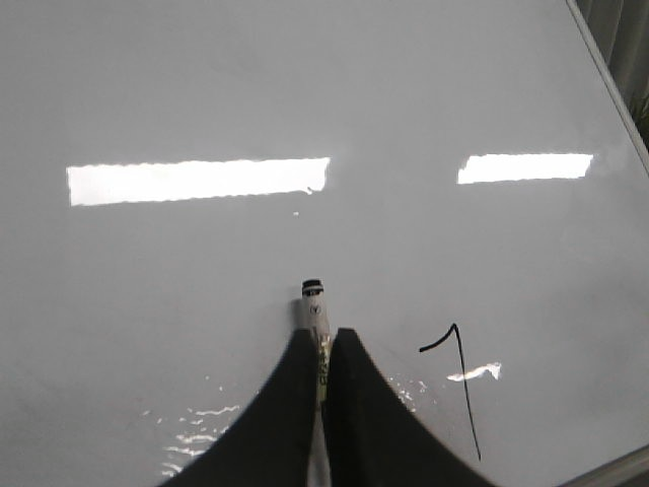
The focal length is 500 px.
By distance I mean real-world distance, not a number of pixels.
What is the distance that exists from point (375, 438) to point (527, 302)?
410 mm

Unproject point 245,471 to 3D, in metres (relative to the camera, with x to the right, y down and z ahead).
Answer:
(-0.010, 0.031, 0.063)

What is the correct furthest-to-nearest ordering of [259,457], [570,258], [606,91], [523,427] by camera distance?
1. [606,91]
2. [570,258]
3. [523,427]
4. [259,457]

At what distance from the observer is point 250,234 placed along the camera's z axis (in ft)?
1.184

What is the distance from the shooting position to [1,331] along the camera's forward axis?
0.279m

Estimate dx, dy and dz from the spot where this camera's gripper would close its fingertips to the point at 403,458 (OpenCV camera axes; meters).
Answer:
(0.011, -0.001, -0.048)

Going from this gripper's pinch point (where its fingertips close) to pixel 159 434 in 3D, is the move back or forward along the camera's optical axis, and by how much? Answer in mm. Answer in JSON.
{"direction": "forward", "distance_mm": 179}

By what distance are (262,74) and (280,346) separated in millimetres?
219

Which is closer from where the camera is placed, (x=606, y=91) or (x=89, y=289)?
(x=89, y=289)

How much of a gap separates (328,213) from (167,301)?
0.454ft

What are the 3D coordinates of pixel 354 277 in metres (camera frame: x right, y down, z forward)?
(0.023, 0.042, 0.384)

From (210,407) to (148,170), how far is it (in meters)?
0.162

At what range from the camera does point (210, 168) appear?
1.198ft

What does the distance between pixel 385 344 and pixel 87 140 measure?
254 millimetres

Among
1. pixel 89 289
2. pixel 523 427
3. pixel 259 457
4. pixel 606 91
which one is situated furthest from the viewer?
pixel 606 91

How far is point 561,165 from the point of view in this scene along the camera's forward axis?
0.522m

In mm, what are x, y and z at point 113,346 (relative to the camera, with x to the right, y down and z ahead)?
(-126, 73, 300)

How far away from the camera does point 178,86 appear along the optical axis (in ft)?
1.237

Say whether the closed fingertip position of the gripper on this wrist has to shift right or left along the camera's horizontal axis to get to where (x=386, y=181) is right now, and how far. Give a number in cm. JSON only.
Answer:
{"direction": "right", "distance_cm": 5.3}

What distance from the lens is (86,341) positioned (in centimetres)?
29.6

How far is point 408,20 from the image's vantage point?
0.505 m

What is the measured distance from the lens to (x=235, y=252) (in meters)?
0.352

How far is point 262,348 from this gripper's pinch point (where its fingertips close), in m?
0.231

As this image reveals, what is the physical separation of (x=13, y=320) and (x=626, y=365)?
489 millimetres

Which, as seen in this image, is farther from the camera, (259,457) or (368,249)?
(368,249)

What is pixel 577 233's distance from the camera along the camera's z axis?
49.6cm

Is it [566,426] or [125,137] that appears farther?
[566,426]
